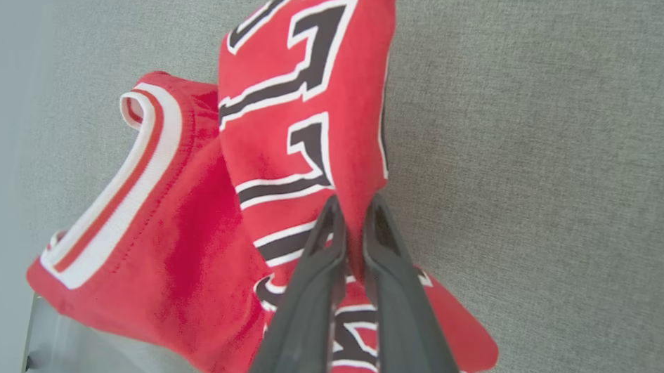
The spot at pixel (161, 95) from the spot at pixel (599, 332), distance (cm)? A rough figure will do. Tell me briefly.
approx 22 cm
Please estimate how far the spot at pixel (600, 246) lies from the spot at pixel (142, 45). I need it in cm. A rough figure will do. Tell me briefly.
Approximately 36 cm.
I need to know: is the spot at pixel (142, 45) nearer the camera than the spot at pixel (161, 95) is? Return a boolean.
False
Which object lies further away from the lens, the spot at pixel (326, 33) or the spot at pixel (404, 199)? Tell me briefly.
That's the spot at pixel (404, 199).
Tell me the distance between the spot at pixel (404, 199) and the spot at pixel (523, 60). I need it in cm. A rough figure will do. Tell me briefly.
That's roughly 9 cm.
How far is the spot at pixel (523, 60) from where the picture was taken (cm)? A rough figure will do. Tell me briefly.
I'd say 15 cm.
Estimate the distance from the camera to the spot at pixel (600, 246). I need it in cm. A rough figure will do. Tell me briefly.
Approximately 14 cm.
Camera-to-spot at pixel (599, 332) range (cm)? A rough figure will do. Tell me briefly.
Maybe 14 cm.
